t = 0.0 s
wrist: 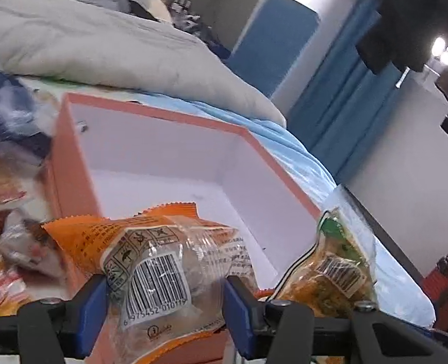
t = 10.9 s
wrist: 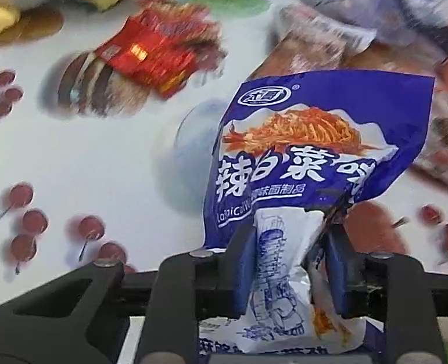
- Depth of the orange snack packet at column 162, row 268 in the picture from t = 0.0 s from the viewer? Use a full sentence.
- The camera sees the orange snack packet at column 162, row 268 in the picture from t = 0.0 s at a depth of 13.9 cm.
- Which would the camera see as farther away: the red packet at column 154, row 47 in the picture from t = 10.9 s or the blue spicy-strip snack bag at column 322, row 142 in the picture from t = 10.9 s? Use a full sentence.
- Between the red packet at column 154, row 47 in the picture from t = 10.9 s and the blue spicy-strip snack bag at column 322, row 142 in the picture from t = 10.9 s, the one lying at greater depth is the red packet.
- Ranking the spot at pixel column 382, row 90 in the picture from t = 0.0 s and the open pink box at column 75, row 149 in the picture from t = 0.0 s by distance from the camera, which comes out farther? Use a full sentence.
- Between the spot at pixel column 382, row 90 in the picture from t = 0.0 s and the open pink box at column 75, row 149 in the picture from t = 0.0 s, the greater distance from the camera belongs to the spot at pixel column 382, row 90 in the picture from t = 0.0 s.
